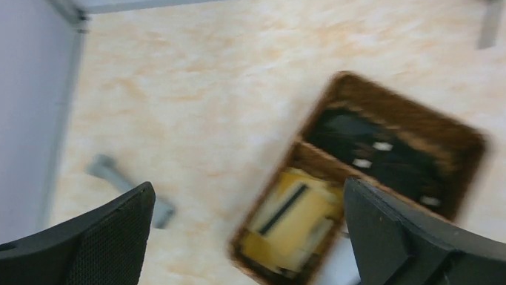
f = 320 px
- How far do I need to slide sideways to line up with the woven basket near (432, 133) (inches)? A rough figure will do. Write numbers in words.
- right: nine inches
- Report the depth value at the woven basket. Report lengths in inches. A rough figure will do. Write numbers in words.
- fifteen inches
